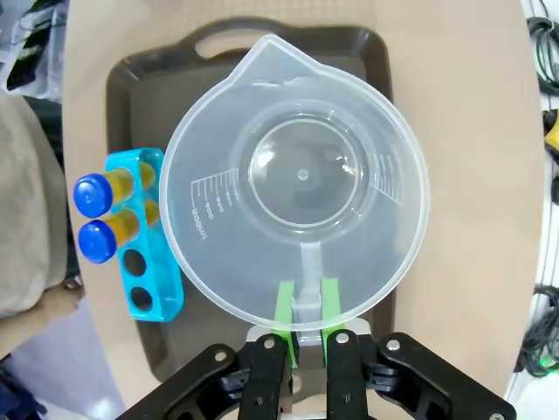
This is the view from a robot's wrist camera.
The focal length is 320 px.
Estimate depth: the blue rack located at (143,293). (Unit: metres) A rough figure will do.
0.29
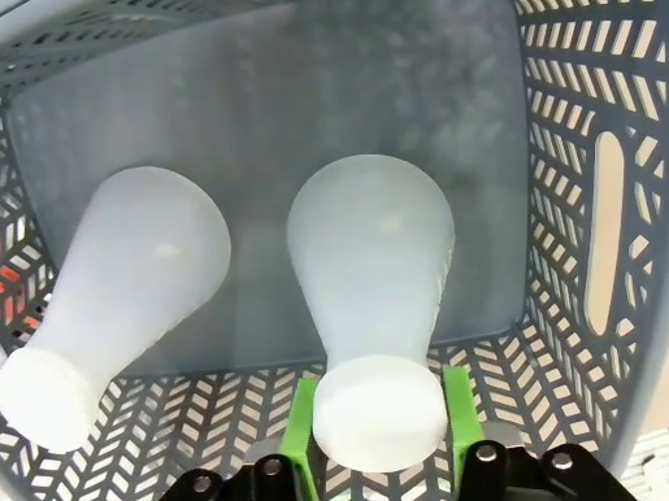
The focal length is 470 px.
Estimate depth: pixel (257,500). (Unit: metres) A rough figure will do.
0.10
